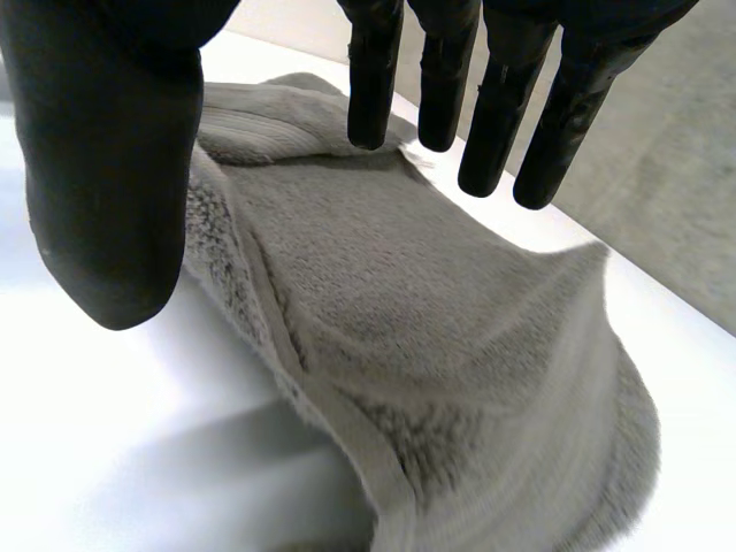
Q: What's the z-distance of point (x=689, y=167) from the camera?
1. 276 mm 2. 559 mm
A: 2. 559 mm
Q: Which is nearer to us in this shot, point (x=625, y=337) or point (x=288, y=48)?
1. point (x=288, y=48) 2. point (x=625, y=337)
A: 2. point (x=625, y=337)
Q: Give the depth of point (x=720, y=274) relative to the camera.
1. 548 mm 2. 295 mm
A: 1. 548 mm
Q: Which is the far one, point (x=23, y=285) or point (x=664, y=183)?
1. point (x=23, y=285) 2. point (x=664, y=183)
A: 2. point (x=664, y=183)
